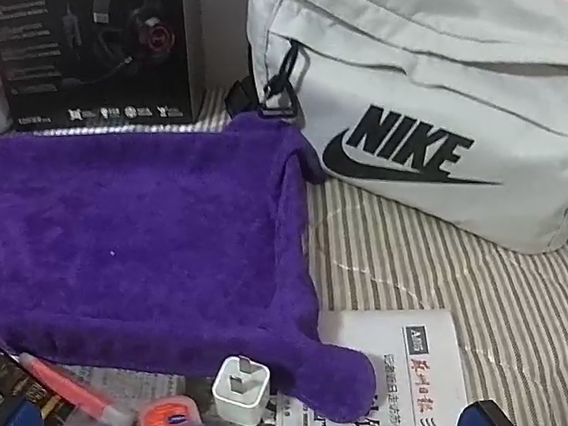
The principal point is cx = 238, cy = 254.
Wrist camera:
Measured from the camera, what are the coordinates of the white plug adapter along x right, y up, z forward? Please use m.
-0.005, -0.065, 0.252
